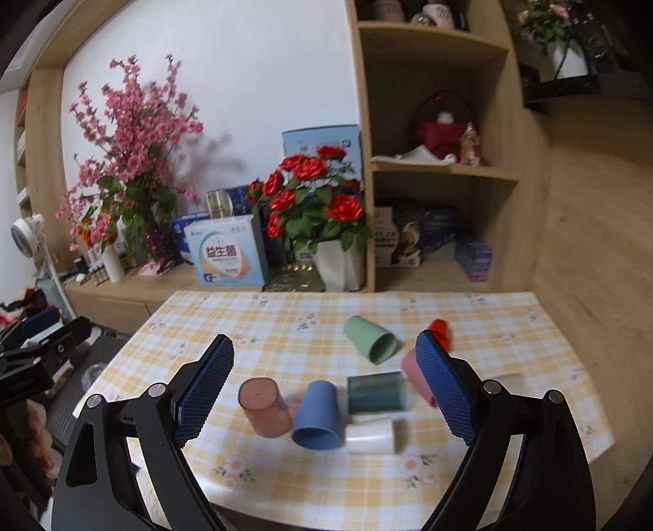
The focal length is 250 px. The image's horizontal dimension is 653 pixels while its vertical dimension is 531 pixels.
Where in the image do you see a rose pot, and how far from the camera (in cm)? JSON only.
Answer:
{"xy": [339, 266], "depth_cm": 69.9}

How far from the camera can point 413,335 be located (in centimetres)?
53.8

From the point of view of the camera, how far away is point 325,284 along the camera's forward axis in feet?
2.54

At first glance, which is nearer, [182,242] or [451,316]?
[451,316]

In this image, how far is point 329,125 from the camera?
77.8 centimetres

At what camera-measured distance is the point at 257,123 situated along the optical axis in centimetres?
87.1

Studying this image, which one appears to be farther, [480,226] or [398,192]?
[398,192]

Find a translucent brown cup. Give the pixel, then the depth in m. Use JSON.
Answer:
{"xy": [264, 413], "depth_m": 0.312}

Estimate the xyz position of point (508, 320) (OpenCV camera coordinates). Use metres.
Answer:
(0.492, 0.131, 0.524)

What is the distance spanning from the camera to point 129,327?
977 millimetres

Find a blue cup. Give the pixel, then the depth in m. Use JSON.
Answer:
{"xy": [318, 417], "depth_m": 0.313}

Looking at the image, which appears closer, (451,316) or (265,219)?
(451,316)

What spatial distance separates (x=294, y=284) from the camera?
85.4 cm

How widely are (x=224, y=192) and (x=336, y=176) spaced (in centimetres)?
49.2

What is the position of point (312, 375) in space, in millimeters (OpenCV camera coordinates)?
(-19, 208, 466)

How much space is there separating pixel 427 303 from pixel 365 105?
528 millimetres

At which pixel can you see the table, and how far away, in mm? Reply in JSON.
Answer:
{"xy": [204, 311], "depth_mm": 695}

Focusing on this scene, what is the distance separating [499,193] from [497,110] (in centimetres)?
26.5

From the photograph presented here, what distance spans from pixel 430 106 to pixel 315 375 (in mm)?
876

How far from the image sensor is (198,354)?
530mm

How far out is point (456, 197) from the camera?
861mm
